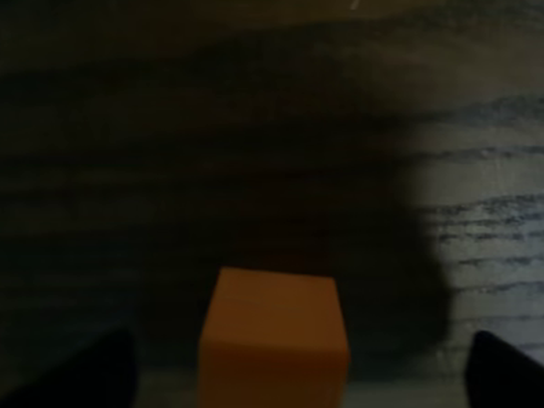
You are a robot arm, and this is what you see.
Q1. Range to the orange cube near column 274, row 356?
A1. 7.5 centimetres

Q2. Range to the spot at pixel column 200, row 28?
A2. 8.5 centimetres

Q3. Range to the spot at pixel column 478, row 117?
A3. 8.9 centimetres

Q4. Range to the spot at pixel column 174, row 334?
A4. 10.7 centimetres

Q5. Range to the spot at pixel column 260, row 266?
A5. 10.1 centimetres

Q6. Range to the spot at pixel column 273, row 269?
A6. 10.1 centimetres

